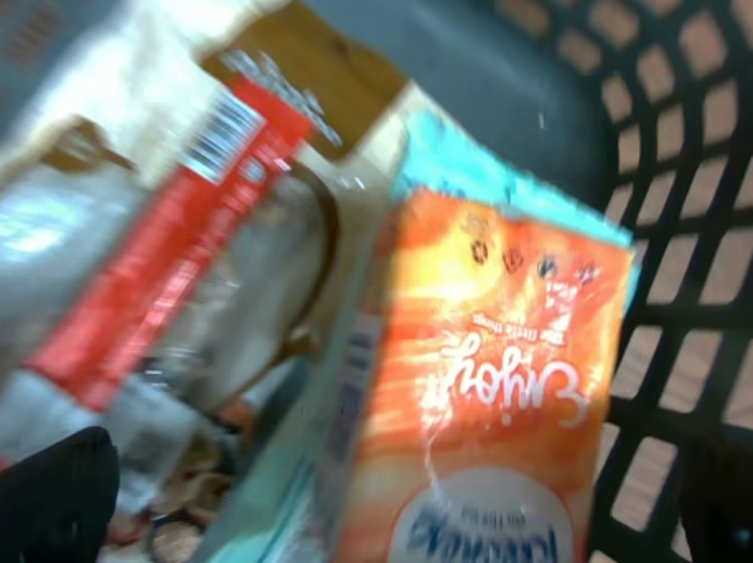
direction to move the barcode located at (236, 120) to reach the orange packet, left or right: right
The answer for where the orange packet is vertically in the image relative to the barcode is down.
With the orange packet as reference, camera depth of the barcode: farther.
